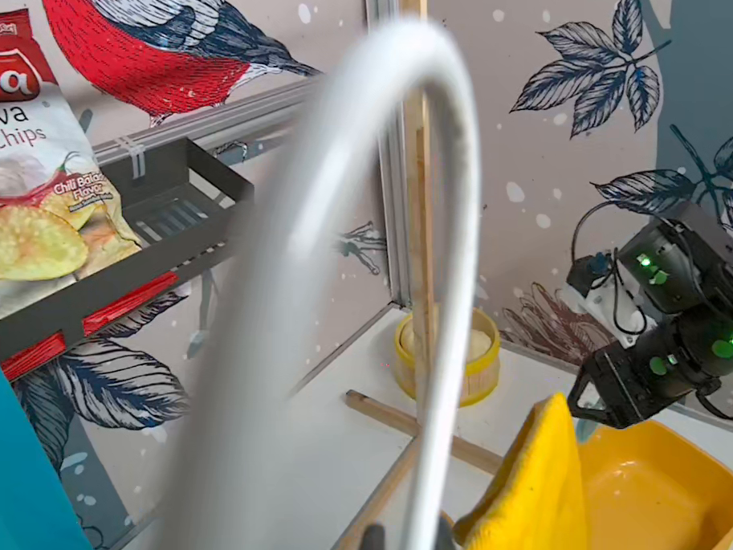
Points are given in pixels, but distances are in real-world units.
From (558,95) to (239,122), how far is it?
0.434 metres

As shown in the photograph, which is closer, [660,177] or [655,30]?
[655,30]

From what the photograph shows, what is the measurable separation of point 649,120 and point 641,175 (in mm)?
71

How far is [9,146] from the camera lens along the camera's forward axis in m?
0.436

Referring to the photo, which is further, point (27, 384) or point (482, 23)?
point (482, 23)

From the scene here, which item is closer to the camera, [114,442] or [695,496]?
[695,496]

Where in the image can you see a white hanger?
(456,269)

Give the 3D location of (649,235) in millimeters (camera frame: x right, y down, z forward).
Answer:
(221, -29, 410)

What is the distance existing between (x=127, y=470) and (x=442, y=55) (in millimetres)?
772

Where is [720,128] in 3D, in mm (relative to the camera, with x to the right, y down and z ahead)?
(431, -168, 628)

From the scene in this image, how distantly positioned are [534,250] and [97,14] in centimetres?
66.7

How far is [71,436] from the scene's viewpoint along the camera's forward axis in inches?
25.81

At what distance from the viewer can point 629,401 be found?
46.5 cm

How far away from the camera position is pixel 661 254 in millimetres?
405

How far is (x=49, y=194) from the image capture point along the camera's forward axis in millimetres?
447

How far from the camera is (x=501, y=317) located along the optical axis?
97.4cm

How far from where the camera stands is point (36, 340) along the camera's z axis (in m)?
0.422

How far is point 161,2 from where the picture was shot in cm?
60.5
